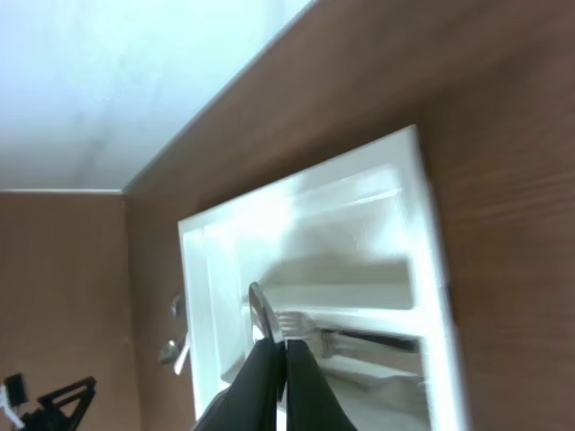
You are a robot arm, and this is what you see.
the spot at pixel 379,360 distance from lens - 33.7 cm
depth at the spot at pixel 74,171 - 91.0 cm
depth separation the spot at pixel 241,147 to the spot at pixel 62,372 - 43.2 cm
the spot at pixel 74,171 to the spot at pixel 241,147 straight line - 59.1 cm
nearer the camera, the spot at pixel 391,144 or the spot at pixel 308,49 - The spot at pixel 391,144
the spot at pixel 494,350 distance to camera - 25.8 cm
